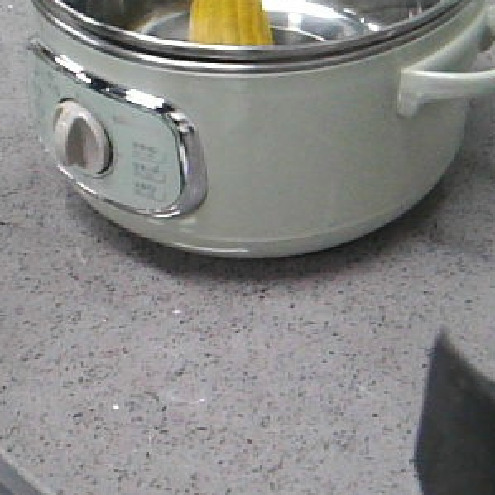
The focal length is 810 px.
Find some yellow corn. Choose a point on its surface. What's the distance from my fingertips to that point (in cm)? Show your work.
Where the fingertips would meet: pixel (187, 431), depth ≈ 11.7 cm
Yellow corn: pixel (229, 15), depth ≈ 46.0 cm
Ahead = object depth − fingertip depth = 46.0 − 11.7 = 34.3 cm
Right of the fingertips ≈ 3.2 cm
Down from the fingertips ≈ -14.0 cm
Total distance = √(ahead² + right² + down²) = √(34.3² + 3.2² + (-14.0)²) = 37.2 cm
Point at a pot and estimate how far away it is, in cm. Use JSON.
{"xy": [292, 144], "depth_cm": 36.7}
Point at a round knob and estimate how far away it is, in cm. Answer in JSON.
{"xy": [81, 143], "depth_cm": 40.2}
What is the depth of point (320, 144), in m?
0.369
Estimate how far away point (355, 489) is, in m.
0.348
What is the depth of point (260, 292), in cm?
43.0
